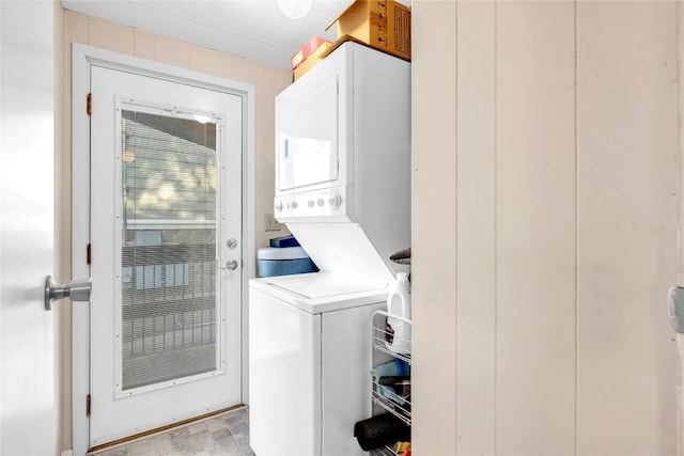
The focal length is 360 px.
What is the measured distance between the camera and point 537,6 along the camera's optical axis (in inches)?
28.2

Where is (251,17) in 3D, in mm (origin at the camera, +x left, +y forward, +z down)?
(486, 1933, -1133)

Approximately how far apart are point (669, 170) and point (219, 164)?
7.26 ft

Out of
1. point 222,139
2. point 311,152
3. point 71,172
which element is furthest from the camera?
point 222,139

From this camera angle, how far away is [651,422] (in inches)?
22.8

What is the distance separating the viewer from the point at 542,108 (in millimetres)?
712

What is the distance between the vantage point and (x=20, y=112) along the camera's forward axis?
56 cm

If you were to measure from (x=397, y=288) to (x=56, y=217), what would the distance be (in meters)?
1.68

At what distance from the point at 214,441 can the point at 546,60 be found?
234 cm

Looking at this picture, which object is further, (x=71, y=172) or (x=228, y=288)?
(x=228, y=288)

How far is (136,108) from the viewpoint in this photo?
6.84 ft

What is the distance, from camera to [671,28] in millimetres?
543

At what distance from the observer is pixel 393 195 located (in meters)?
1.48

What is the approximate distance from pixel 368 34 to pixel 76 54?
5.21ft

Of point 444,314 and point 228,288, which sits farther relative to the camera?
point 228,288

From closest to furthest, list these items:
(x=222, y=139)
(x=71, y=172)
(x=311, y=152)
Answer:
(x=311, y=152) < (x=71, y=172) < (x=222, y=139)

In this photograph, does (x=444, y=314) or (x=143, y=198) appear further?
(x=143, y=198)

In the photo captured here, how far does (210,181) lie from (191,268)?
56cm

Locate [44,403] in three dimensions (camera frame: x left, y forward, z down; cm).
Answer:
(61, 74, 36)

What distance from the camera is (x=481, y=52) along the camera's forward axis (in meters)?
0.83

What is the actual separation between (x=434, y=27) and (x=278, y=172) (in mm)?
1126

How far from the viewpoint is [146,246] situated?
211 cm

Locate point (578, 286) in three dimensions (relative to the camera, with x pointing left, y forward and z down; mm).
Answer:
(-436, 662, 108)
